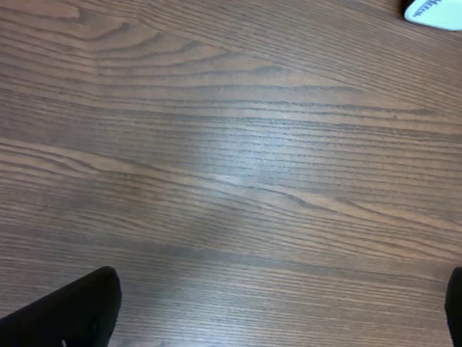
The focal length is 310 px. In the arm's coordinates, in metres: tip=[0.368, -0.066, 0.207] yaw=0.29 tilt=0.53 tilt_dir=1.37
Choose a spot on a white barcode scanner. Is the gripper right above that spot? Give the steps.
White barcode scanner: pixel (450, 14)
Going straight down, the gripper lands at: (218, 210)
Error right in the image ≈ 0.238 m
Error up in the image ≈ 0.204 m
Image right, in the arm's axes = (cos(yaw), sin(yaw)) = (cos(0.29), sin(0.29)) = (0.958, 0.286)
Image up, in the arm's axes = (-sin(yaw), cos(yaw)) = (-0.286, 0.958)
Move = error right * image right + error up * image up = 0.238 * (0.958, 0.286) + 0.204 * (-0.286, 0.958) = (0.170, 0.263) m
Goal = tip + move = (0.368, -0.066) + (0.170, 0.263) = (0.538, 0.197) m
Length of the move = sqrt(0.170^2 + 0.263^2) = 0.313 m
Lined up (within 0.02 m)? 0.313 >= 0.02, so no
